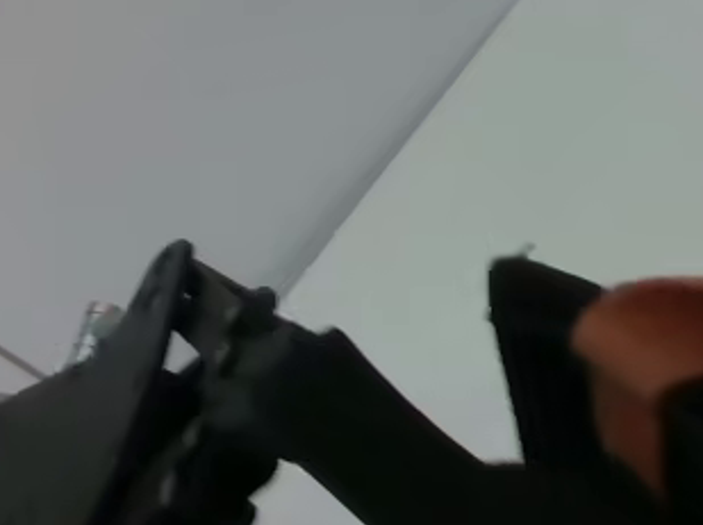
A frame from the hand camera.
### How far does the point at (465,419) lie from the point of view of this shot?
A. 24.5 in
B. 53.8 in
A

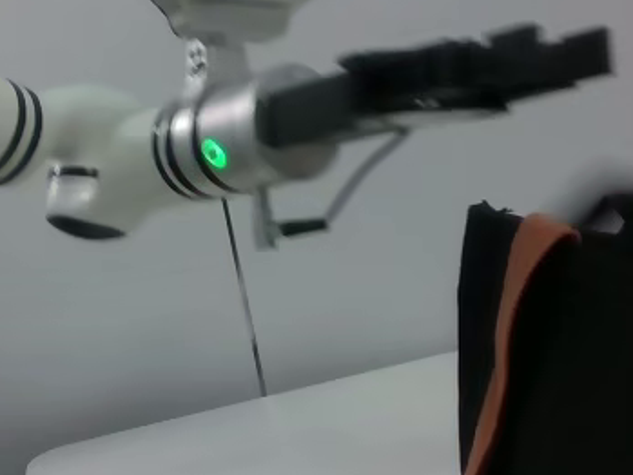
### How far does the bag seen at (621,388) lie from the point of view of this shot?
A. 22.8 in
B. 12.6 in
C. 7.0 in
B

